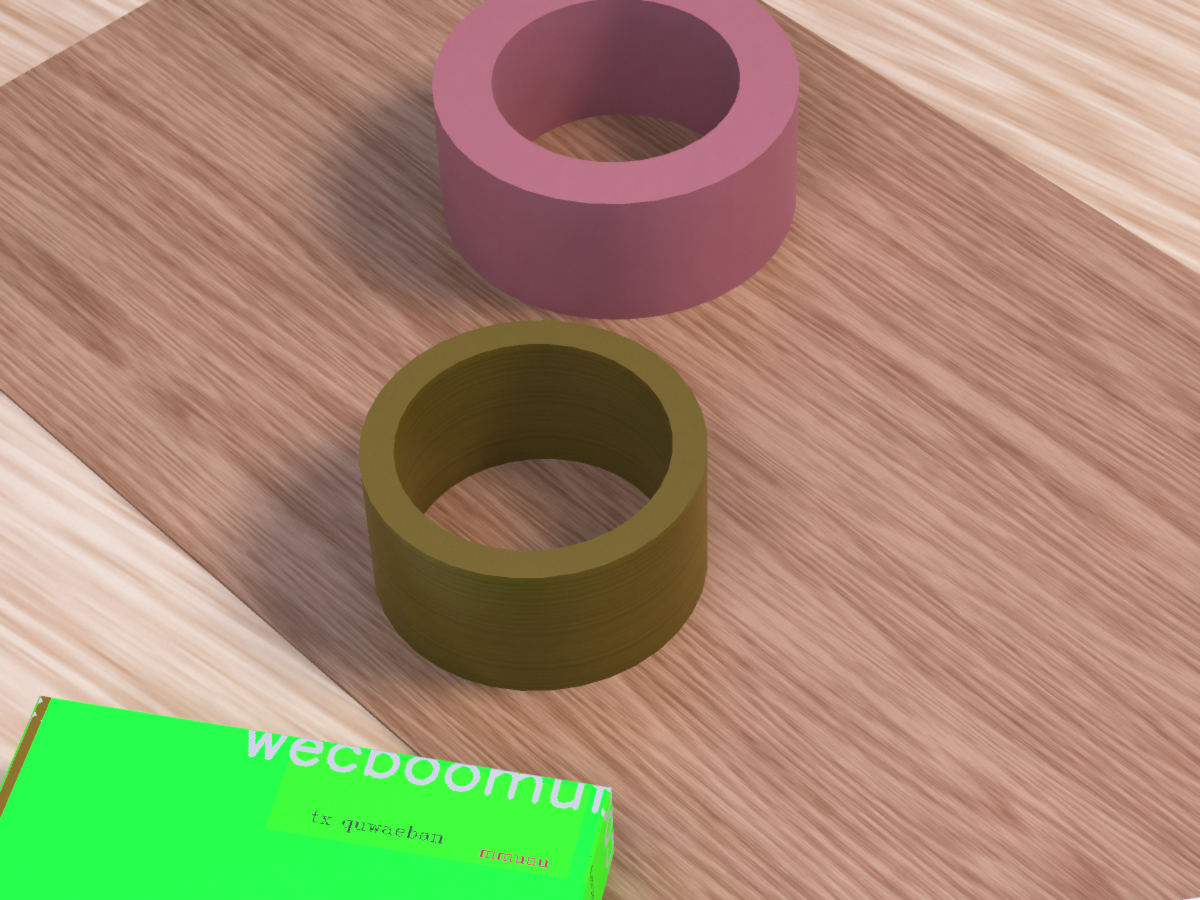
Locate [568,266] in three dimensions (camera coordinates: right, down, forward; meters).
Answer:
(-0.009, -0.055, 0.899)

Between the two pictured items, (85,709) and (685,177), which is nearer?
(85,709)

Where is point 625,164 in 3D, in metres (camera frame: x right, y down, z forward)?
(0.008, -0.085, 0.889)

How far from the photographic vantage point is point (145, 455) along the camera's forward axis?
2.889 feet

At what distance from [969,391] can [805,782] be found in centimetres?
15.2

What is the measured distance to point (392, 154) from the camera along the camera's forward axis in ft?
3.169

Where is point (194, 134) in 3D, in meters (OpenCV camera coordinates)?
(-0.132, -0.103, 0.975)

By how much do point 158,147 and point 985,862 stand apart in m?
0.373

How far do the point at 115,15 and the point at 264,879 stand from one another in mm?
384

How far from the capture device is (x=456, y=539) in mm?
792

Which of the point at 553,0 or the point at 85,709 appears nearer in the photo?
the point at 85,709

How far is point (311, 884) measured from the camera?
0.742 meters

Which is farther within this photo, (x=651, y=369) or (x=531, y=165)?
(x=531, y=165)

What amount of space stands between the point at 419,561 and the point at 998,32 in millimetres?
323

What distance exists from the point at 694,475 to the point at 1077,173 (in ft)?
0.711

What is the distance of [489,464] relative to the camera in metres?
0.872

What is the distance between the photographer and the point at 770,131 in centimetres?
89.7

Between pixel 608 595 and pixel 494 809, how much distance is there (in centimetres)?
7.1

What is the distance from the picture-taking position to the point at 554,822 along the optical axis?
75.2cm

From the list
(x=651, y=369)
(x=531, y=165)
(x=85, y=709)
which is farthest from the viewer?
(x=531, y=165)

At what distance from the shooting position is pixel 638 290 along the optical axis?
90.4 cm

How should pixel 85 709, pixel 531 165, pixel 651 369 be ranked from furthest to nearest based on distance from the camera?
pixel 531 165, pixel 651 369, pixel 85 709

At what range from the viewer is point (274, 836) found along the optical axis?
0.752 m
